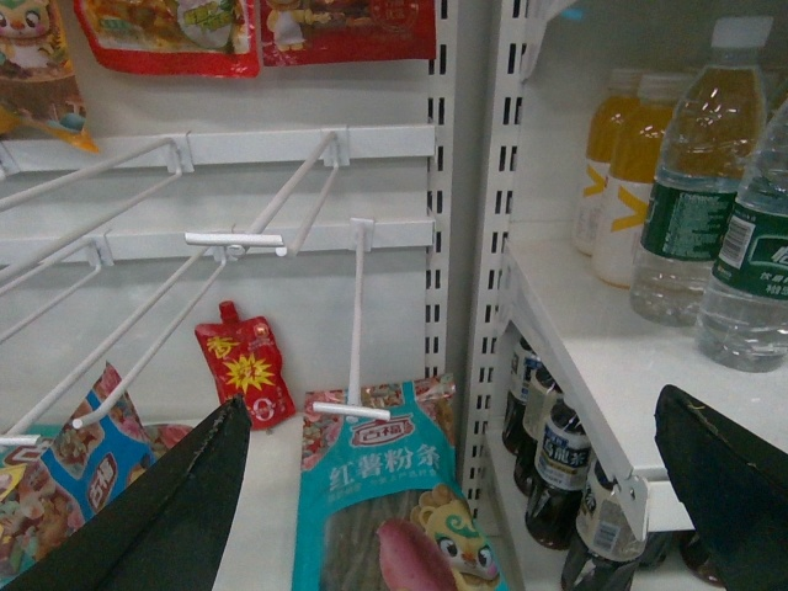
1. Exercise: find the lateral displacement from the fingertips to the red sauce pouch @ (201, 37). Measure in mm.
left by 179
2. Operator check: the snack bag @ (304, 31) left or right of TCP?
left
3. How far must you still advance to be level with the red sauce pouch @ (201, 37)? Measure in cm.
39.7
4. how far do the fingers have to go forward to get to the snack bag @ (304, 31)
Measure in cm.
39.9
